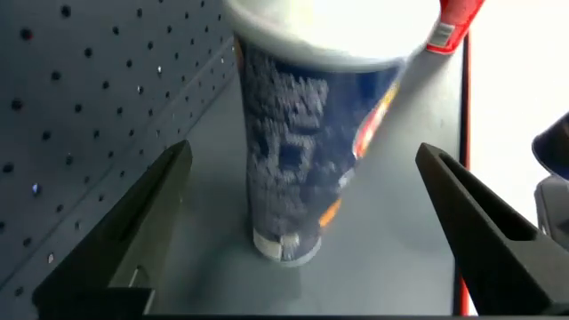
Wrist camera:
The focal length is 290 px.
Question: How much farther than the spot at pixel (404, 291) is the spot at pixel (387, 152) from the camera? Give it in centimeters.
Answer: ~8.0cm.

Question: Compute the depth of the spot at pixel (244, 300) in camera coordinates. Give it in centimeters.
Answer: ~22.1cm.

Question: Depth check: is the spot at pixel (405, 131) in front of the spot at pixel (398, 265) from the camera's point of view?
Answer: No.

Question: The spot at pixel (480, 147) is how far from the camera? Give it in centimeters.
Answer: ~32.7cm.

